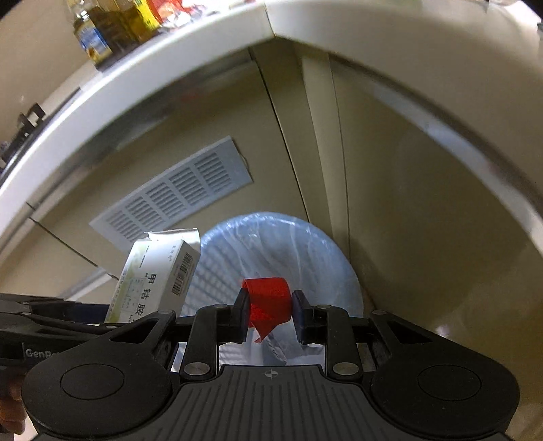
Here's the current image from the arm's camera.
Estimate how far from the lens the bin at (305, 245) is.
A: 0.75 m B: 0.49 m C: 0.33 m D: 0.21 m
C
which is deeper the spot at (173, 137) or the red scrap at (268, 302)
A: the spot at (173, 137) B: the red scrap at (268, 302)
A
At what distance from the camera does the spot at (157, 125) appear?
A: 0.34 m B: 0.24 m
B
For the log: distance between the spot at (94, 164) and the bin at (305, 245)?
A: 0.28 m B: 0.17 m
A
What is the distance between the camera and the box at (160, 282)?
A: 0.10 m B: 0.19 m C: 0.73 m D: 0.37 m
B
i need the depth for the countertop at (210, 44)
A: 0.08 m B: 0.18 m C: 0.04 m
B
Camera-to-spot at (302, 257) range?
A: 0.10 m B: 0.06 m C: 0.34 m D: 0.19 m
C
